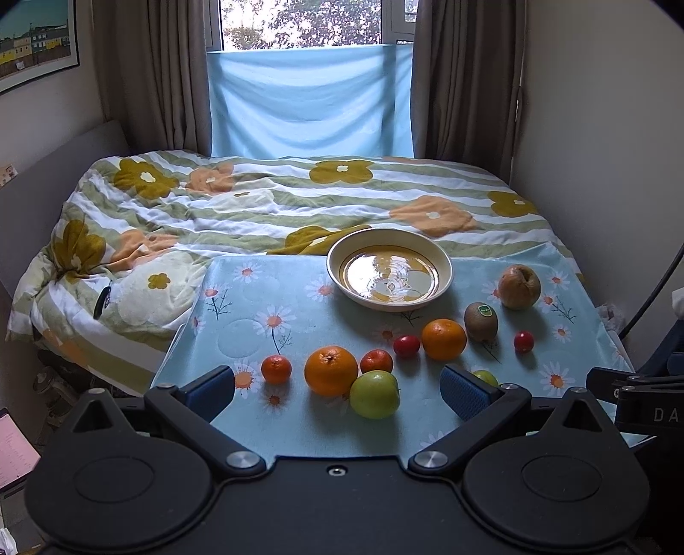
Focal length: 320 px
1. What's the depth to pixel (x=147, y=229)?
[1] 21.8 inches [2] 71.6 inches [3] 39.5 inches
[3] 39.5 inches
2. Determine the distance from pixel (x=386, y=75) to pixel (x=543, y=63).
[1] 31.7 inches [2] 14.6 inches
[1] 31.7 inches
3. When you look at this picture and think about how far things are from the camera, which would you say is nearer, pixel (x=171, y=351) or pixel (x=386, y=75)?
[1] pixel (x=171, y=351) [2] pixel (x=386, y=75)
[1] pixel (x=171, y=351)
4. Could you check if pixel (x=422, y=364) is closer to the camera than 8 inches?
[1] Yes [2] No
[2] No
